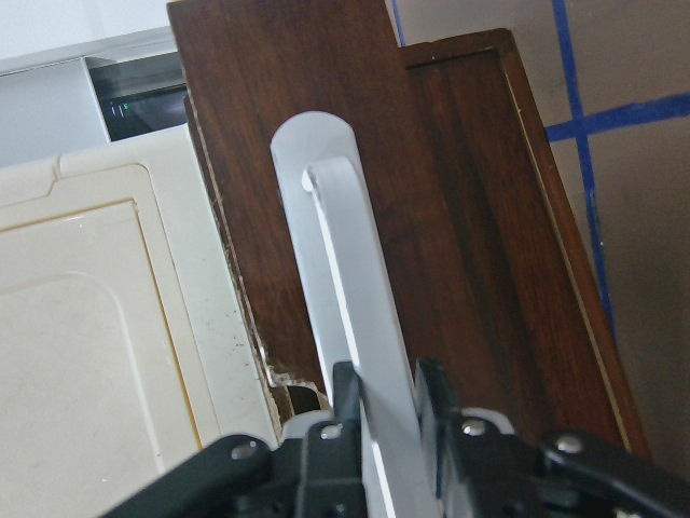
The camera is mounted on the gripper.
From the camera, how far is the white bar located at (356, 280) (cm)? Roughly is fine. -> Somewhere near 14 cm.
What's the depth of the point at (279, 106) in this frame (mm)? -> I'd estimate 181 mm.
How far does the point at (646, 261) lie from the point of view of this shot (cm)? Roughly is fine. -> Its depth is about 26 cm.
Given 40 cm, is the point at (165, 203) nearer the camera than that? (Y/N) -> Y.
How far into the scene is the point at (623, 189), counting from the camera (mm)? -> 262 mm from the camera.
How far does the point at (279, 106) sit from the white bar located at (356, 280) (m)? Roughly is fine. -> About 0.08 m.
